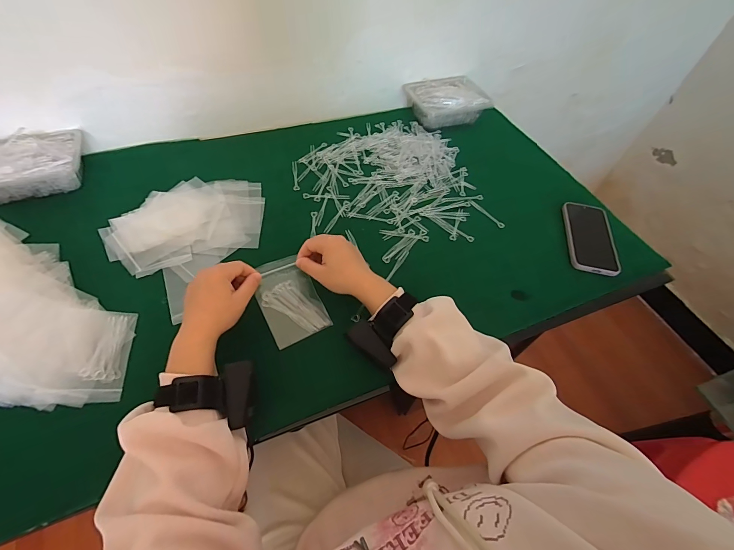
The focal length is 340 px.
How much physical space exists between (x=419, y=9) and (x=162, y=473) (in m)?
0.860

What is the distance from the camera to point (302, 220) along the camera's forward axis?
594 millimetres

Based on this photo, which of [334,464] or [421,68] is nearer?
[334,464]

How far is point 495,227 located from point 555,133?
2.614ft

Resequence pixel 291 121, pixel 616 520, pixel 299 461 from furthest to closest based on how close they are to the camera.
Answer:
pixel 291 121 > pixel 299 461 > pixel 616 520

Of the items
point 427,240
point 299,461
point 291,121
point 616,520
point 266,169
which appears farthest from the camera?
point 291,121

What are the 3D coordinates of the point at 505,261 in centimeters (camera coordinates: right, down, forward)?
(23.4, -2.2, 57.7)

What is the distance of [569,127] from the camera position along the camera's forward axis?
113.1 cm

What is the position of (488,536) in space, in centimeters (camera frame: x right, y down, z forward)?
(9.4, 20.3, 26.4)

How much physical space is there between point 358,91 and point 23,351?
740mm

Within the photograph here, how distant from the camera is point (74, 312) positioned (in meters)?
0.437

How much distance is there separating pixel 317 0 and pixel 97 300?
65.5 centimetres

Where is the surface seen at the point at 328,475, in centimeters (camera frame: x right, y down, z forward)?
(-6.0, 31.0, 52.7)

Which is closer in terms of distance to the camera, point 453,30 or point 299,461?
point 299,461

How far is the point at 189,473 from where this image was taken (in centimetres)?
32.1

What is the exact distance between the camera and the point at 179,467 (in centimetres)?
31.7

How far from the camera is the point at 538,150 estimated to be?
75.9 cm

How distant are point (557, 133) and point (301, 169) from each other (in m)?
0.981

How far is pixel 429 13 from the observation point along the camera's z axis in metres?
0.693

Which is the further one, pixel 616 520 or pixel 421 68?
pixel 421 68

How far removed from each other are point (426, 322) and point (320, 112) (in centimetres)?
59.3

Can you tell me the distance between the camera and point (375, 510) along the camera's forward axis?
17.45 inches

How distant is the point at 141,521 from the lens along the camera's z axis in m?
0.293
